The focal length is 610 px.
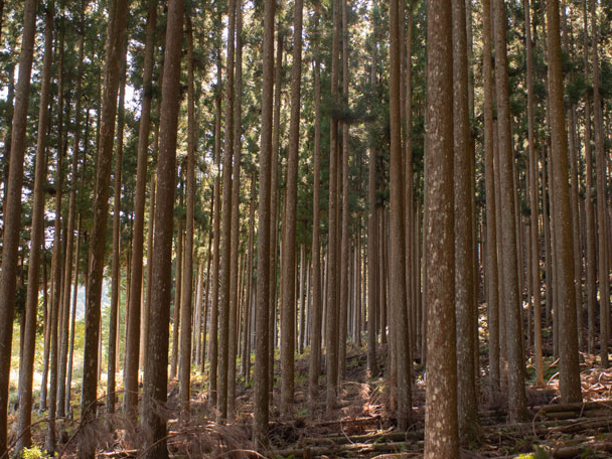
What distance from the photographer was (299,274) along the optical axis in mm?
34588

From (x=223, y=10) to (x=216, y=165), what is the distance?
14.2 ft

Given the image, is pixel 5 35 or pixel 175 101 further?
pixel 5 35

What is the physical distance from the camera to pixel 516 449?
8.49 m

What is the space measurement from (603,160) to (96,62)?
591 inches

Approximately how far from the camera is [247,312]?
88.5ft

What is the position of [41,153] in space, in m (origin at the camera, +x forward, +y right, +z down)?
(12.35, -5.34, -1.53)

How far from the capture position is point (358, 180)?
26206 millimetres

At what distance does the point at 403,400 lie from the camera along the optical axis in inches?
449

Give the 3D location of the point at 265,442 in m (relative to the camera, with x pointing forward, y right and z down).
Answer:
(10.43, -0.71, 3.69)

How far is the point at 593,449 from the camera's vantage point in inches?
287

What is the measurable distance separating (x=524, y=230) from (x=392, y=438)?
23.9 meters

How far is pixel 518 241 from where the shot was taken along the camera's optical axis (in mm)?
17095

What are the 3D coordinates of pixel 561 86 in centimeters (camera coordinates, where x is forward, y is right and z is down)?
(1120, 473, -265)

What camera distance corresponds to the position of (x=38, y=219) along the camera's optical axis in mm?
12017

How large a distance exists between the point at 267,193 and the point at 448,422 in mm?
6024

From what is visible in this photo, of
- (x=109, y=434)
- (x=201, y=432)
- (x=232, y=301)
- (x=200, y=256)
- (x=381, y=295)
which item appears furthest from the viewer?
(x=200, y=256)

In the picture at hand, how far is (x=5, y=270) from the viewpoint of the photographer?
35.1 ft

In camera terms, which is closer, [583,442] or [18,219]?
[583,442]

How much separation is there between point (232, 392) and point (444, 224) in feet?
30.2

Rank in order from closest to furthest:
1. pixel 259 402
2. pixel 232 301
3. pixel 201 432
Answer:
pixel 201 432 → pixel 259 402 → pixel 232 301

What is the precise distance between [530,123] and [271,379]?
979 cm

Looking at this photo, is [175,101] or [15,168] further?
[15,168]
